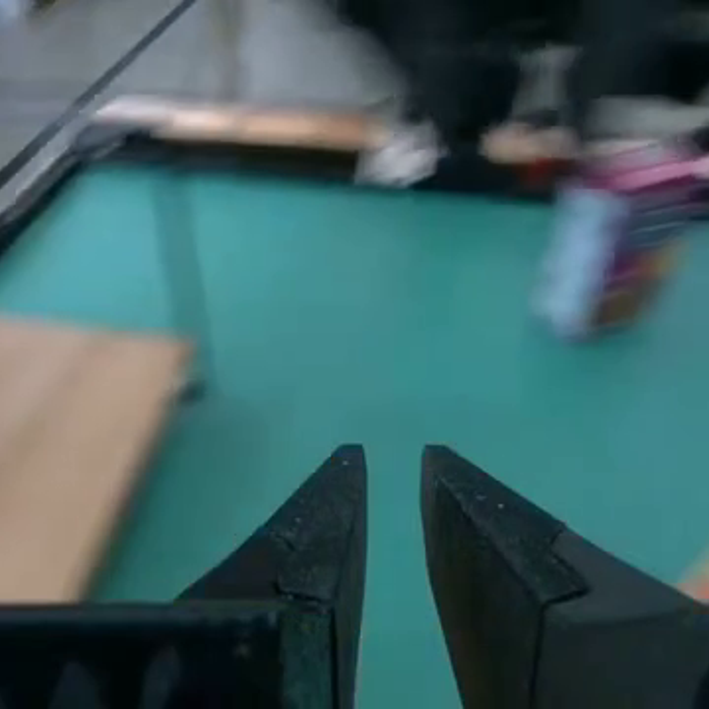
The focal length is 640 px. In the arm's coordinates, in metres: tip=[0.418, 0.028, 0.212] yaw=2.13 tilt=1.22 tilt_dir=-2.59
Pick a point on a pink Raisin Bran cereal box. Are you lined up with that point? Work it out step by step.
Pink Raisin Bran cereal box: at (627, 203)
Where the gripper would land if lowered vertically: below the image
Gap right in the image ~ 0.166 m
Gap up in the image ~ 0.281 m
Image right, in the arm's axes = (cos(yaw), sin(yaw)) = (cos(2.13), sin(2.13)) = (-0.531, 0.848)
Image up, in the arm's axes = (-sin(yaw), cos(yaw)) = (-0.848, -0.531)
Move = gap right * image right + gap up * image up = 0.166 * (-0.531, 0.848) + 0.281 * (-0.848, -0.531) = (-0.326, -0.008) m
Target = tip + move = (0.418, 0.028) + (-0.326, -0.008) = (0.092, 0.020) m
Distance to move = sqrt((-0.326)**2 + (-0.008)**2) = 0.326 m
Lined up (within 0.02 m)? 0.326 >= 0.02, so no
